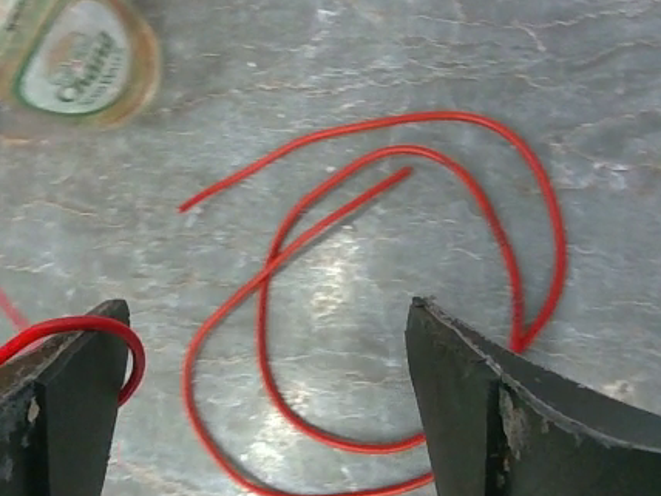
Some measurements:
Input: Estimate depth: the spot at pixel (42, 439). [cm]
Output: 9.1 centimetres
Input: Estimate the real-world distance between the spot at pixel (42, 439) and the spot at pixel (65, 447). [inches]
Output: 0.4 inches
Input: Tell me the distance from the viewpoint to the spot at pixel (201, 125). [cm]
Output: 27.5 centimetres
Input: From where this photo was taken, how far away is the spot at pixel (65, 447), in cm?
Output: 10.2 centimetres
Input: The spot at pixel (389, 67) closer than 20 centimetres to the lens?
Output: no
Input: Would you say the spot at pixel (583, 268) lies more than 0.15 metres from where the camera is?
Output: yes
